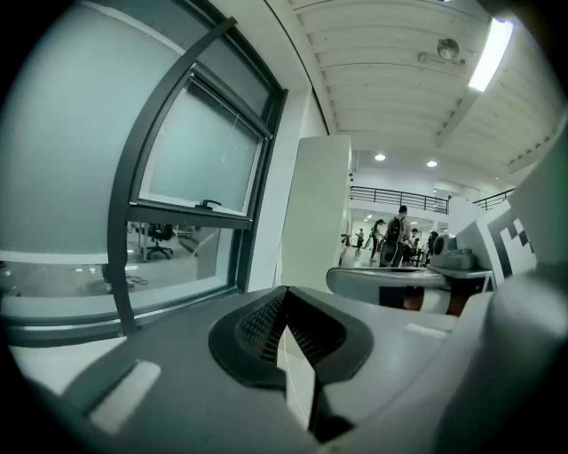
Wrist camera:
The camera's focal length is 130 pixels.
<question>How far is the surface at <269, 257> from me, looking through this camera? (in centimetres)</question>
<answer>141</answer>
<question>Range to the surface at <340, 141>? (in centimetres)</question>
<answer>116</answer>
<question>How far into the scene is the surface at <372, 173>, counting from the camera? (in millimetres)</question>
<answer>4046</answer>
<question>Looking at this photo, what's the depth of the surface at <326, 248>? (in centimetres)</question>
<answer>116</answer>
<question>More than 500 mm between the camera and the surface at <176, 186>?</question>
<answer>Yes</answer>
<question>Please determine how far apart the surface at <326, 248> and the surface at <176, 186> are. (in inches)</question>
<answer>51</answer>
